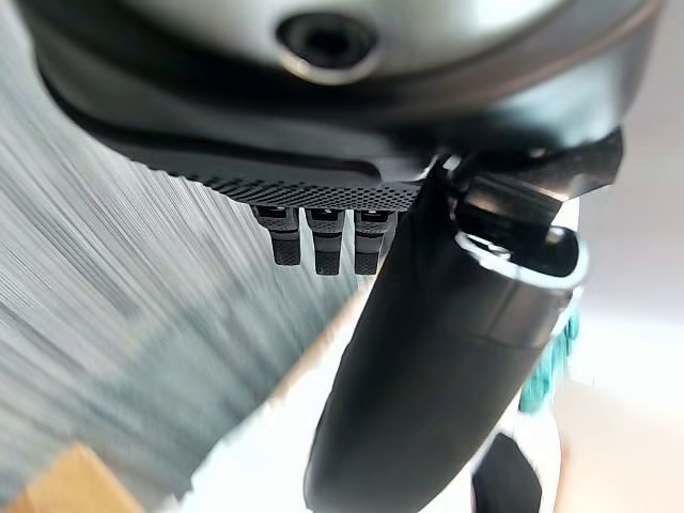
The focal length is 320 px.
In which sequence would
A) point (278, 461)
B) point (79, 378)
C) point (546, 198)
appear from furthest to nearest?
point (79, 378)
point (278, 461)
point (546, 198)

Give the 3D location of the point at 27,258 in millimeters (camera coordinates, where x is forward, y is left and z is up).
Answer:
(518, 532, 18)

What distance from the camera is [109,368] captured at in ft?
2.14

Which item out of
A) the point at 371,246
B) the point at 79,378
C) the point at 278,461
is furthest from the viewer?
the point at 79,378

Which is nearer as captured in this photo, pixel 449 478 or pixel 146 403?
pixel 449 478

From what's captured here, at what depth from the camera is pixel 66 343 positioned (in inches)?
23.10

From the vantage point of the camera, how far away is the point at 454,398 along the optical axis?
0.218ft

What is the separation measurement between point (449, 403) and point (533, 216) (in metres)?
0.04

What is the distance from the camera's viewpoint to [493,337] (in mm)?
60

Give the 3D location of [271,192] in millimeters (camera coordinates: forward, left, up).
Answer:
(81, 21, 19)

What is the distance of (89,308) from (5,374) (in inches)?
6.02

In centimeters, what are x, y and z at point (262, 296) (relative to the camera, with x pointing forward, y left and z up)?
(90.9, 26.7, -7.7)

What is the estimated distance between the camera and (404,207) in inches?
3.57

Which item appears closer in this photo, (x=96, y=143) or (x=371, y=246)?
(x=371, y=246)

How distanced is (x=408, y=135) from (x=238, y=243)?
2.699ft

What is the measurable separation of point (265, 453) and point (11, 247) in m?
0.51

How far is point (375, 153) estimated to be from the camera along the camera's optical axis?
5.9 centimetres

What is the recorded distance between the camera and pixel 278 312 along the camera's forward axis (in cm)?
96.7

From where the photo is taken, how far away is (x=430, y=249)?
61 millimetres

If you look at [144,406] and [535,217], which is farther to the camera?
[144,406]

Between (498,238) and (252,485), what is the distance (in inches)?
19.29

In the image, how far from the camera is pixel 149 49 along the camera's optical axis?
0.141 feet

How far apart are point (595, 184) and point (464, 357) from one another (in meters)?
0.04
